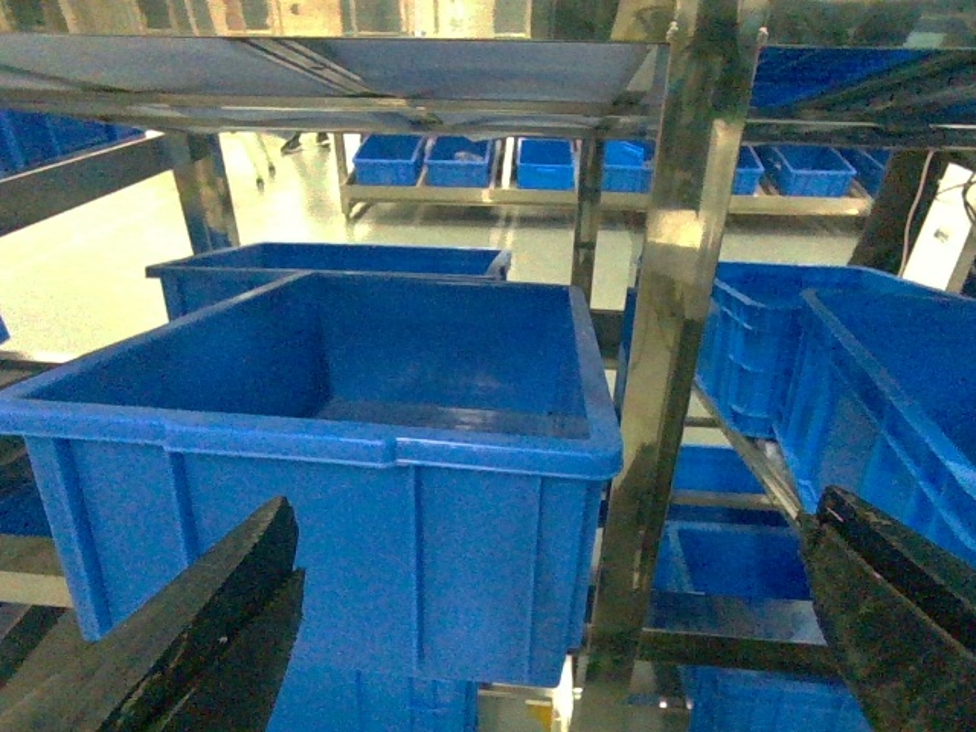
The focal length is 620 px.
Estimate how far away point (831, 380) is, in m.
0.542
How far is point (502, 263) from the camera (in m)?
0.955
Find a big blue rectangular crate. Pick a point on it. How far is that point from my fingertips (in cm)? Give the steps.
Where the fingertips would meet: at (555, 519), depth ≈ 10.0 cm
Big blue rectangular crate: at (328, 459), depth ≈ 31.6 cm
Forward = object depth − fingertip depth = 31.6 − 10.0 = 21.6 cm
Right of the fingertips ≈ -9.8 cm
Down from the fingertips ≈ 1.8 cm
Total distance = √(forward² + right² + down²) = √(21.6² + (-9.8)² + 1.8²) = 23.8 cm
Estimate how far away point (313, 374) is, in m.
0.768
